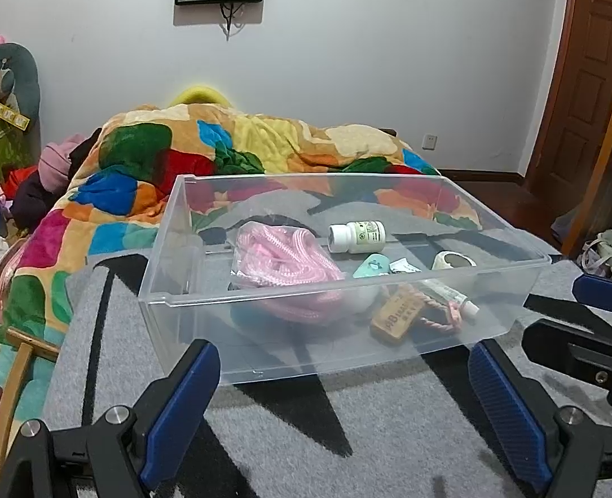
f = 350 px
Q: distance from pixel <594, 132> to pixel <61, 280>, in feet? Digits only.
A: 8.1
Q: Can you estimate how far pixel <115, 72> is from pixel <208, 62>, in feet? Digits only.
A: 1.5
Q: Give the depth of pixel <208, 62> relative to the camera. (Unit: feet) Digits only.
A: 4.7
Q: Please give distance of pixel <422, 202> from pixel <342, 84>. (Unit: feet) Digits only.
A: 5.1
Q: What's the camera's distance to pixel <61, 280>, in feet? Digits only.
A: 1.3
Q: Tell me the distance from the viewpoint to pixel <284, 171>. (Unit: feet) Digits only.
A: 2.7
